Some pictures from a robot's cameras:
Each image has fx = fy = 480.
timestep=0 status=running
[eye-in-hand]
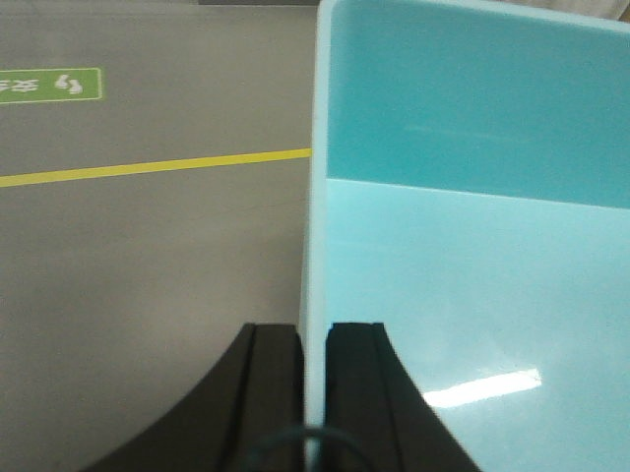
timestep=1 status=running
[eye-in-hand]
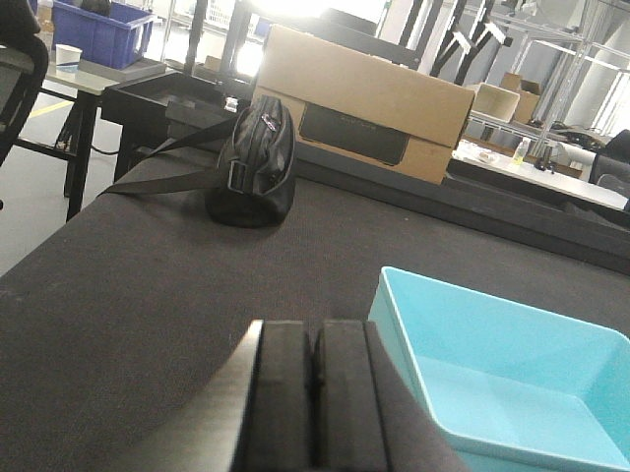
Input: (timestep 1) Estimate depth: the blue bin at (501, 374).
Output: 0.589 m, roughly.
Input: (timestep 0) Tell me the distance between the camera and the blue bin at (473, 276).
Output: Looks like 0.231 m.
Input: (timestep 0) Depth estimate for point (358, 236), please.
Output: I'd say 0.242 m.
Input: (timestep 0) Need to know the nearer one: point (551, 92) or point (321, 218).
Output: Point (321, 218) is in front.
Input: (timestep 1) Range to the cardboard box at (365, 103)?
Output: It's about 1.033 m away.
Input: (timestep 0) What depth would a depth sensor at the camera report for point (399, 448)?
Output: 0.074 m or so.
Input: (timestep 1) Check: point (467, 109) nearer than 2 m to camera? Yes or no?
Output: yes
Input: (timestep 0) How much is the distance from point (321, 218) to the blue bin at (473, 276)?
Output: About 0.126 m, straight-line.
